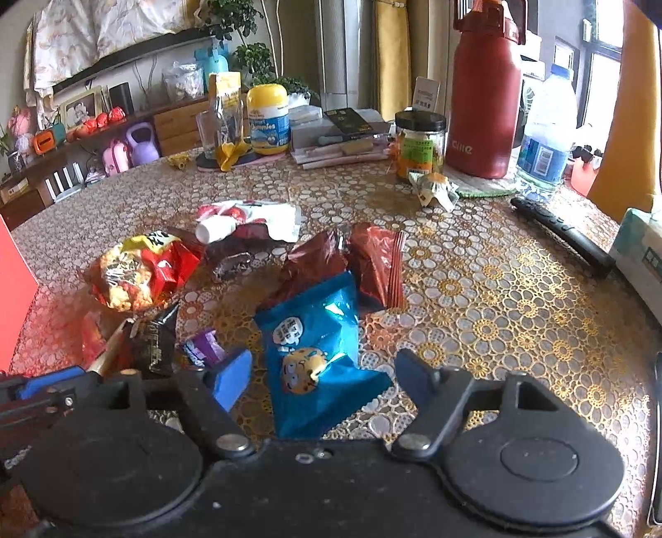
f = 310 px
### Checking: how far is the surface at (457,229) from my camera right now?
281 millimetres

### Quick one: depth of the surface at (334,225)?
289 millimetres

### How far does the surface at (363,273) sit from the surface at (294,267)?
44 millimetres

